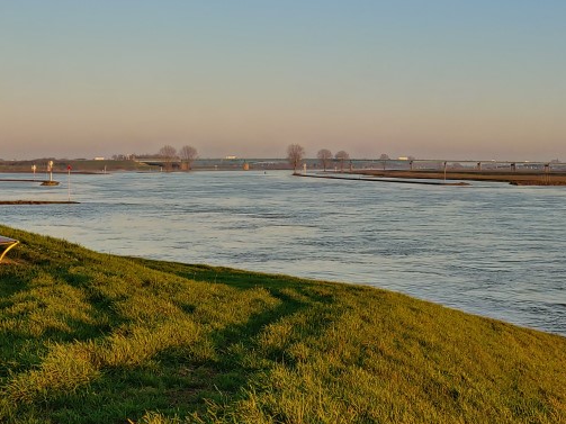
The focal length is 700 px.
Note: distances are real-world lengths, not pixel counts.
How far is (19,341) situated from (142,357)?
5.97 ft

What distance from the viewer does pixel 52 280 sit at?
15906mm

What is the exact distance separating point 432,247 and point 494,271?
28.4 ft

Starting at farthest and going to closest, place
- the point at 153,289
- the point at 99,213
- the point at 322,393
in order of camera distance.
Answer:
the point at 99,213 > the point at 153,289 > the point at 322,393

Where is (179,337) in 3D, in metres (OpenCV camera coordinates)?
(-1.53, 1.90, 11.48)

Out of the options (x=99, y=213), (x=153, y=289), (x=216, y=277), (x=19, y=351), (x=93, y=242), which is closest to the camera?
(x=19, y=351)

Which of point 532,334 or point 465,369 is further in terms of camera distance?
point 532,334

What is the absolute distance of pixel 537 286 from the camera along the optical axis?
25.6 meters

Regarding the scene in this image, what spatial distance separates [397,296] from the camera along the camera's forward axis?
17.5 meters

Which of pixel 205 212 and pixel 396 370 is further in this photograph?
pixel 205 212

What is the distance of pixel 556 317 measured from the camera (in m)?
20.2

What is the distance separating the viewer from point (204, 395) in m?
8.97

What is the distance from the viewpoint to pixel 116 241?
41.7 m

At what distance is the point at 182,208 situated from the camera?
71700mm

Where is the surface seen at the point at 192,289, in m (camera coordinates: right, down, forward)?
(-1.89, 1.65, 16.13)

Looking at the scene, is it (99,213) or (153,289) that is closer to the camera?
(153,289)

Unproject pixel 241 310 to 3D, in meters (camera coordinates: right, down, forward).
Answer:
(-0.73, 1.85, 13.94)

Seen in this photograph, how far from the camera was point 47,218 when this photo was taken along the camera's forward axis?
57.6 meters

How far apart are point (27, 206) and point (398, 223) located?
3933cm

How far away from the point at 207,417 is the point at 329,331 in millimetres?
4172

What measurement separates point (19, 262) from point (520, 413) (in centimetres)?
1414

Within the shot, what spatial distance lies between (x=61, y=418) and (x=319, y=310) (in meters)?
6.14

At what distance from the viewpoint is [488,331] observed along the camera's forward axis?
14974 millimetres
